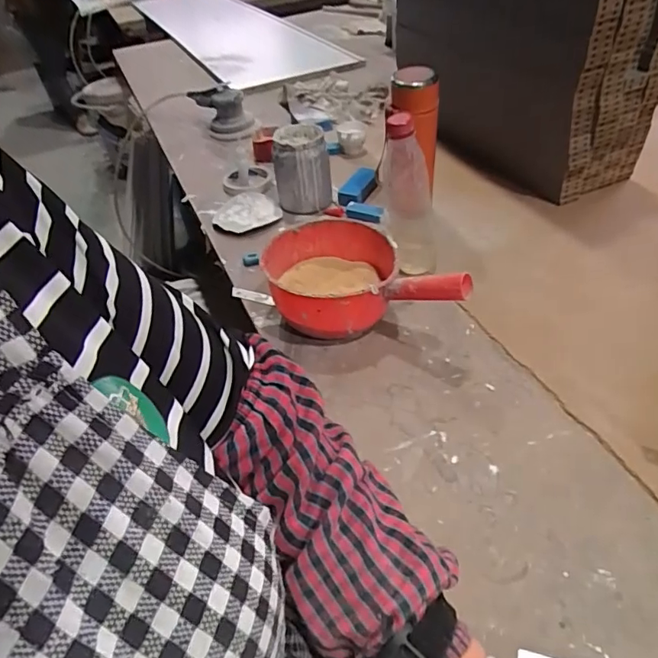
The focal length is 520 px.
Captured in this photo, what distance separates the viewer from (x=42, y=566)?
0.158 m

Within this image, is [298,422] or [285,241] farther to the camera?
[285,241]

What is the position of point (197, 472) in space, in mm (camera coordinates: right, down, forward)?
(-53, 58, 208)

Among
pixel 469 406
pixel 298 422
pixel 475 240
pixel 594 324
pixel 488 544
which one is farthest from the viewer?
pixel 475 240

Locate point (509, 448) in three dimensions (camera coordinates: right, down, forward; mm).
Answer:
(182, 120, 521)

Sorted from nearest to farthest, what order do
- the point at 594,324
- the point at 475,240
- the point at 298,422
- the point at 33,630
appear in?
the point at 33,630 < the point at 298,422 < the point at 594,324 < the point at 475,240

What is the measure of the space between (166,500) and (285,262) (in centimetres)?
53.5

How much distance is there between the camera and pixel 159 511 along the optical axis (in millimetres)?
186

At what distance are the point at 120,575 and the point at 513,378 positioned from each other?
497mm

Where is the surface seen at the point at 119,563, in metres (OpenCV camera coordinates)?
(-0.070, 0.078, 0.173)

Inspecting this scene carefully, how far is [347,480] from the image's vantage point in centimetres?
30.8

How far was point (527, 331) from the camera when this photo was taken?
26.04 inches

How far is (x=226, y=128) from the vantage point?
45.00 inches

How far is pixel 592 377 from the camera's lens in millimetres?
588

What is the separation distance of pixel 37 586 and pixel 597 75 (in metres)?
0.850

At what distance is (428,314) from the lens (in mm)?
679

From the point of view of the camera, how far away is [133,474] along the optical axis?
0.185 m

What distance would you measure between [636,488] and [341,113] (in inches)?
37.82

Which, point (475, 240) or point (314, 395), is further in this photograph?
point (475, 240)

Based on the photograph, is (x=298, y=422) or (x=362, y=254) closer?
(x=298, y=422)

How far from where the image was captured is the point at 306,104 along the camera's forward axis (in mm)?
1265

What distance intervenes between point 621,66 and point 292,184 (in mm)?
502

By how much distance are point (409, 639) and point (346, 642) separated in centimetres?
3.6
